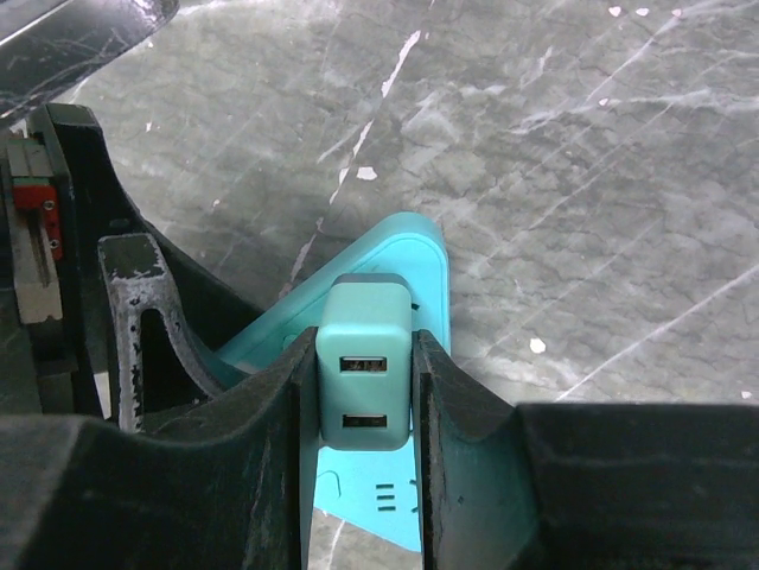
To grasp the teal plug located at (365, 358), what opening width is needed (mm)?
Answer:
24
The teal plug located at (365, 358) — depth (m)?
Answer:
0.12
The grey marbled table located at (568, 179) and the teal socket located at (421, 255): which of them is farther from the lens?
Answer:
grey marbled table
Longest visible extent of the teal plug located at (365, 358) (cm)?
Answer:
5
